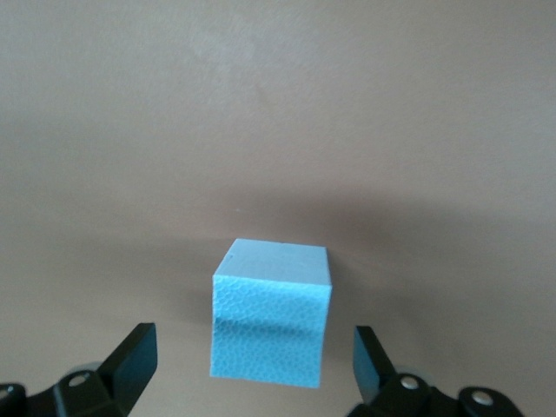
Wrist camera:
What's the left-right and up-down distance between where the gripper is pointing and the blue block at <271, 314>? right 0.7 centimeters / up 1.0 centimeters
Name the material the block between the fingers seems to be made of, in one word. Foam
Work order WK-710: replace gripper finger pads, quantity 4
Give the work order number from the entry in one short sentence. The work order number is WK-710.
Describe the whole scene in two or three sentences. A light-blue block with a dimpled front face sits on a plain greyish-beige surface. Two black gripper fingers reach in from the bottom corners, one on each side of the block. Soft shadows fall on the surface around the block.
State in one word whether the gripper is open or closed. Open
What is the depth value of the blue block at <271, 314>? roughly 16.1 centimeters
